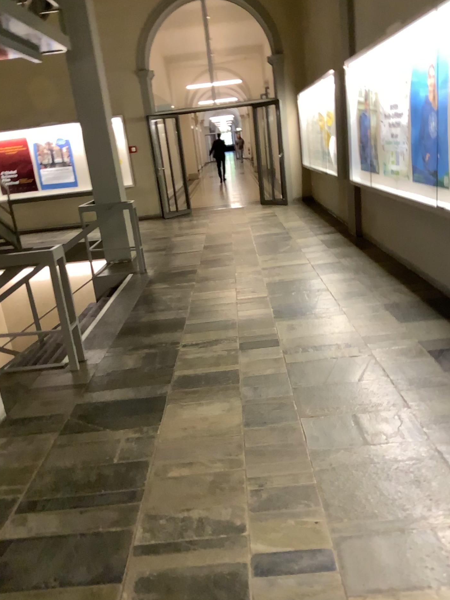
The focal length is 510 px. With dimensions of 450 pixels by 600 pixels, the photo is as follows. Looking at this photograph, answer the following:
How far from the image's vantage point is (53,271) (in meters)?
3.47

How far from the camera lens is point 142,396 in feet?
10.5

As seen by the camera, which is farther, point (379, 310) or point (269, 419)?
point (379, 310)

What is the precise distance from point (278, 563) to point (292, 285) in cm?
338

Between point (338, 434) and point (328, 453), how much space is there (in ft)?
0.54

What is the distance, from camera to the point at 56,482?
2433 millimetres

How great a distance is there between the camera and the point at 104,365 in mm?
3726

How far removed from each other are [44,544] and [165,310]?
286 centimetres

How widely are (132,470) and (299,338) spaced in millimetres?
1714

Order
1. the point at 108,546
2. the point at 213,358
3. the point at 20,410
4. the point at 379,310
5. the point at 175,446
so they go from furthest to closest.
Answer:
the point at 379,310 > the point at 213,358 > the point at 20,410 > the point at 175,446 > the point at 108,546

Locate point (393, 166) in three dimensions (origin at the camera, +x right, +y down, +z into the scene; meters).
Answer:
(1.63, -1.29, 4.88)

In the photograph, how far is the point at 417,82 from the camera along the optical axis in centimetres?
417

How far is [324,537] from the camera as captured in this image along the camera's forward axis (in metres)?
1.90

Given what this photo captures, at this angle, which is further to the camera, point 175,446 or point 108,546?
point 175,446

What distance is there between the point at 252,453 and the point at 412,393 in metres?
0.99

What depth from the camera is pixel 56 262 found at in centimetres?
350

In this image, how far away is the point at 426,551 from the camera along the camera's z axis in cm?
179

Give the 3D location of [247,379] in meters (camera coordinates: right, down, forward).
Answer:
(0.14, 0.50, 3.22)

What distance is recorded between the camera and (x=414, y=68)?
416 centimetres

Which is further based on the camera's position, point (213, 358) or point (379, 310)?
point (379, 310)

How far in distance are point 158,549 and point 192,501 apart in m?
0.28

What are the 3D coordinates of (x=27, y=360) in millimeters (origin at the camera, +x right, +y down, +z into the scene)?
(-1563, 477, 4021)

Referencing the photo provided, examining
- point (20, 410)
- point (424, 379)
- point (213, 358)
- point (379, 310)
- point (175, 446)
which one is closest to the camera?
point (175, 446)
